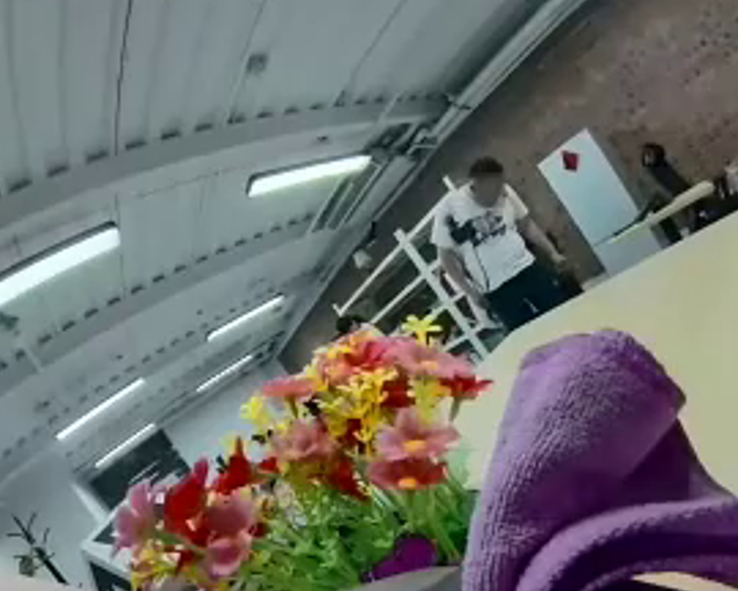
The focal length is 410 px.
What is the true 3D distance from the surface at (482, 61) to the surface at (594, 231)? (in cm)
220.5

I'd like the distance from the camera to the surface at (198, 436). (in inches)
244.1

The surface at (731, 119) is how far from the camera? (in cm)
244.7

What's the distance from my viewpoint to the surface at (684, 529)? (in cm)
5.6

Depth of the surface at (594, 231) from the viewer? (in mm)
3145

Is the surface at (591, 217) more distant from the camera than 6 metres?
no

